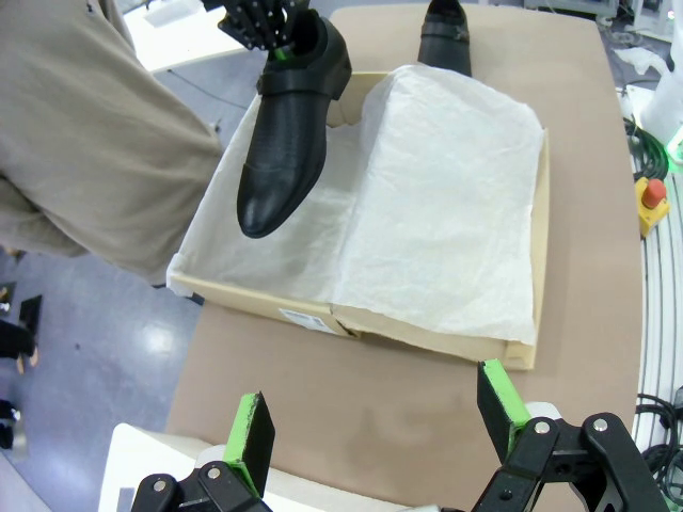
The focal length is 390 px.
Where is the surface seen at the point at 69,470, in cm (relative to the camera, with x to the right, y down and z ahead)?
(-156.5, 120.4, 159.8)

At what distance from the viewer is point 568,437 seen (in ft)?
0.281

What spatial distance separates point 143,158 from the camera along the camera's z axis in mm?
567

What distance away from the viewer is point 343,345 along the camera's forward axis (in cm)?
47.4

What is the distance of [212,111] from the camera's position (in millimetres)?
2058

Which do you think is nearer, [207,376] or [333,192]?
[207,376]

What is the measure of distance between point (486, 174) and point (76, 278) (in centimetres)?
250.4

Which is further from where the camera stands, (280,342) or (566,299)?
(280,342)

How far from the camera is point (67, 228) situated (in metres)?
0.535

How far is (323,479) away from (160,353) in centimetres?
153.9

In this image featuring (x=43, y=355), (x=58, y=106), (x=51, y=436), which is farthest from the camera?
(x=43, y=355)

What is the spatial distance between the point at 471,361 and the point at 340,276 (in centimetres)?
18.7

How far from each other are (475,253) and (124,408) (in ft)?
6.162

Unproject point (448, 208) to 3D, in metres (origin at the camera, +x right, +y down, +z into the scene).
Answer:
(0.123, -0.061, 0.432)

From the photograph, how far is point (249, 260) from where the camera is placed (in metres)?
0.548

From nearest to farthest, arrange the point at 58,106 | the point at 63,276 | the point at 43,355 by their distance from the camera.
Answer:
1. the point at 58,106
2. the point at 43,355
3. the point at 63,276

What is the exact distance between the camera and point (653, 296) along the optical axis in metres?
0.490

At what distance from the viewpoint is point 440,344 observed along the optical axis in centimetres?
38.5

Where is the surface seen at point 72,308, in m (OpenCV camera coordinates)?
(-1.686, 0.293, 2.003)

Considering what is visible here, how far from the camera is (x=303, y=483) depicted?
391 millimetres

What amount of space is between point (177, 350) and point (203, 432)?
1333 mm

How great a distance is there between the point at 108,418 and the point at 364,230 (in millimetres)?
1944

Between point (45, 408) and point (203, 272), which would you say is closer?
point (203, 272)
